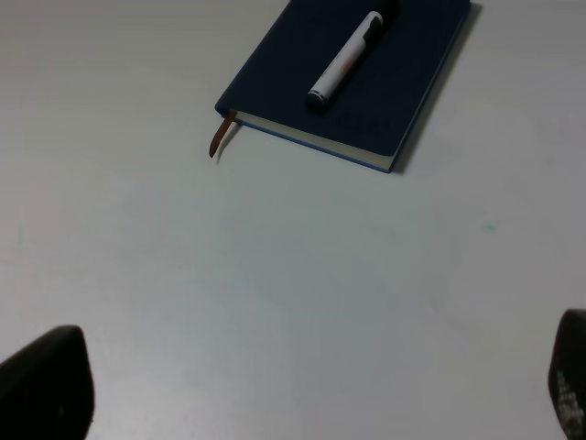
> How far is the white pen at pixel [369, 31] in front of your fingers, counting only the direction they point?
0.377 m.
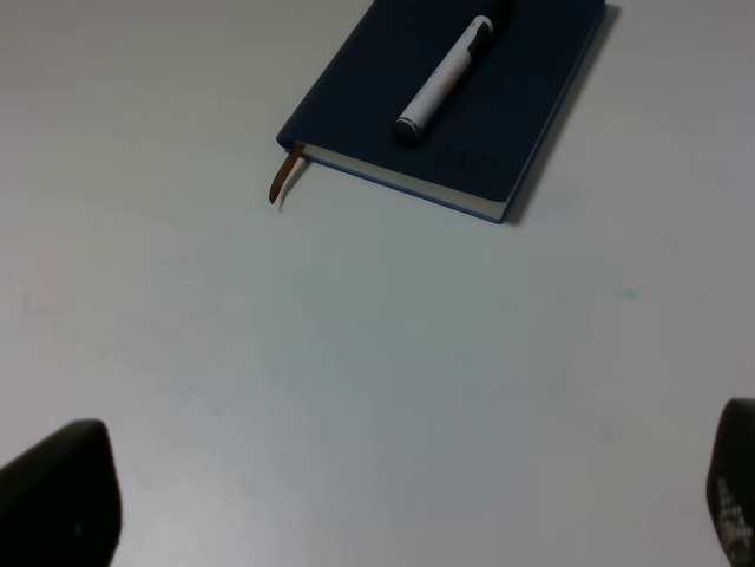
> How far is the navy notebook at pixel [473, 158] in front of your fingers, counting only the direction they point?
0.315 m.
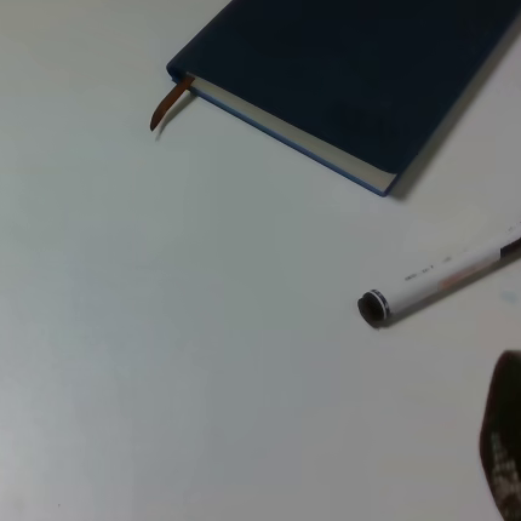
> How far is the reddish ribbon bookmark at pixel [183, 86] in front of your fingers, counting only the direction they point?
0.338 m.
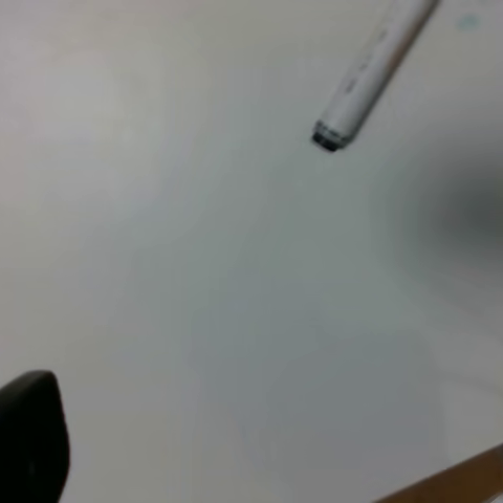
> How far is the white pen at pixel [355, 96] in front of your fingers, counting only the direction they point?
0.179 m.
